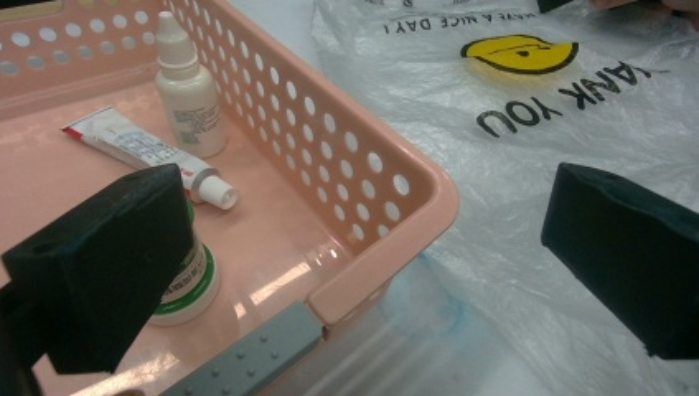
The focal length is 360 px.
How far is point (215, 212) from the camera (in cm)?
20.3
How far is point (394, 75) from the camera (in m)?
0.311
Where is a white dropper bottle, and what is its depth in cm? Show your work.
Position in the image: (183, 78)
Endpoints: (158, 93), (210, 75)
Size in the image = √((210 − 158)² + (93 − 75)²) = 55 px
Real size ≈ 3.0 cm
Distance = focal length × real size / size in the image = 360 × 3.0 / 55 = 19.6 cm
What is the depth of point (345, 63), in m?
0.318
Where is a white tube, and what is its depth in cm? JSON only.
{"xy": [106, 129], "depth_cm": 22.3}
